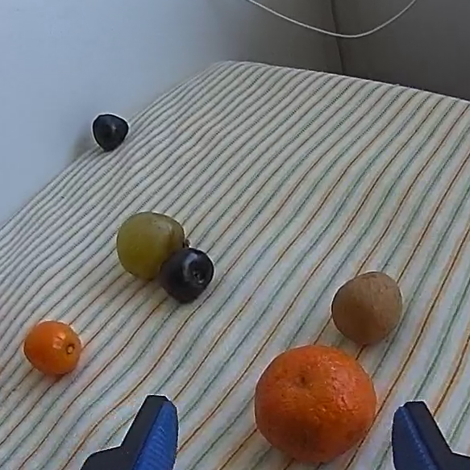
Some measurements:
[request] If a grasp were aimed at the exact centre of this view, on which side of the brown kiwi-like fruit at pixel (368,304) would the gripper close, left or right?
[reply] left
[request] Suppose the frame were flipped horizontally; would the dark berry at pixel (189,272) then be rightward of the brown kiwi-like fruit at pixel (368,304)?
[reply] yes
[request] With the camera held level facing north, which way from centre lies the green grape at pixel (148,239), east or west?
[reply] west
[request] Spin the picture half a turn in its own plane. Which side of the large orange at pixel (314,399) is the dark berry on then, left or right?
[reply] right
[request] Relative to the green grape at pixel (148,239), does the large orange at pixel (314,399) belong to the background or the foreground of the shot?
[reply] the foreground
[request] Bucketing x into two bins where bin 0 is the right half, which does the green grape at pixel (148,239) fall in, column 1 or column 0?
[reply] column 1
